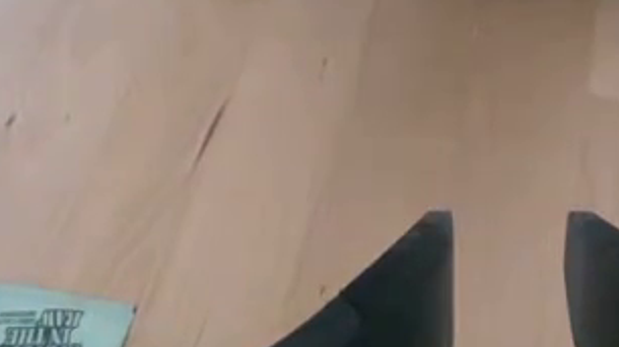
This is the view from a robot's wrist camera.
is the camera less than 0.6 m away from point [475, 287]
Yep.
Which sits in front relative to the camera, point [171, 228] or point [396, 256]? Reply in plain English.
Going with point [396, 256].
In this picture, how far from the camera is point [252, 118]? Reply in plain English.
Depth: 0.275 m.
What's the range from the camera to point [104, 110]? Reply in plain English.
0.293 m.
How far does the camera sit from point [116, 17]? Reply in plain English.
Looks like 0.314 m.
